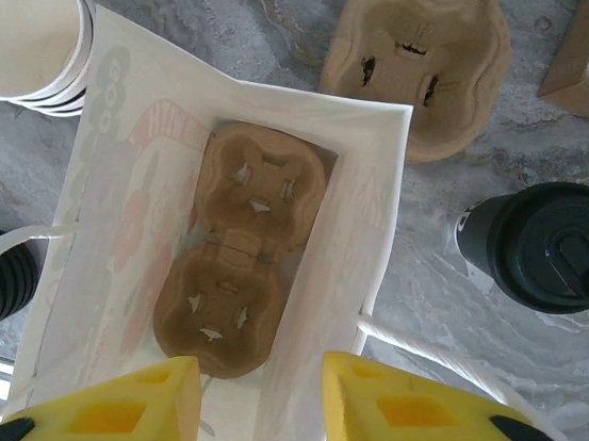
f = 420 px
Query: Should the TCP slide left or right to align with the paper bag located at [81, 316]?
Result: Left
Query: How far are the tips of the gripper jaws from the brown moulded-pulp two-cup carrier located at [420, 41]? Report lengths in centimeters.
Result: Around 27.0 cm
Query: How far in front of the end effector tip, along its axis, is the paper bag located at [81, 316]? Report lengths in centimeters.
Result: Around 8.3 cm
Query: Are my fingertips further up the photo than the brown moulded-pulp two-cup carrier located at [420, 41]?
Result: No
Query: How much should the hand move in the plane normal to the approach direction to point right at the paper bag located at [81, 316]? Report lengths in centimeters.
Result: 8.1 cm left, 5.1 cm down
